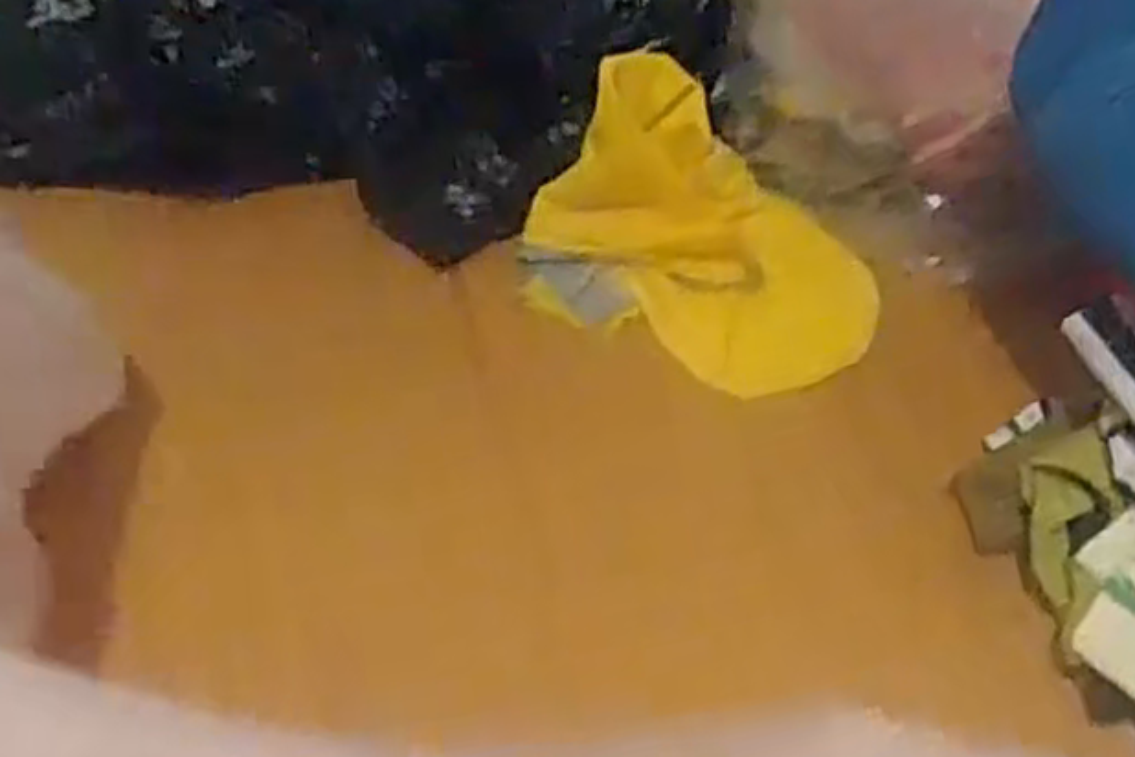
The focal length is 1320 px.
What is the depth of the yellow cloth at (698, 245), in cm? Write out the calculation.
Opposite edges: (537, 190), (867, 350)
Actual size: about 16.8 cm
Apparent size = sqrt((867 - 537)^2 + (350 - 190)^2) = 367 px
Depth = focal length * actual size / apparent size = 1320 * 16.8 / 367 = 60.4 cm
